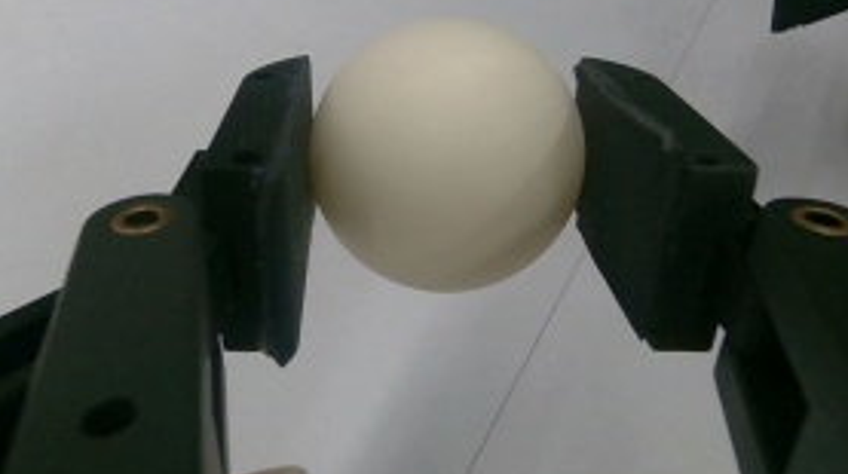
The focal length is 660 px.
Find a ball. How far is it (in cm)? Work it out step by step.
Location: (448, 154)
Endpoints: (446, 19), (446, 292)
Apparent size = 292 - 19 = 273 px
Real size: about 4.5 cm
Distance from the camera = focal length * real size / apparent size = 660 * 4.5 / 273 = 10.9 cm
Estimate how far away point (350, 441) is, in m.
0.180
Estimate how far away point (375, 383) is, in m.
0.189
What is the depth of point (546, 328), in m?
0.204
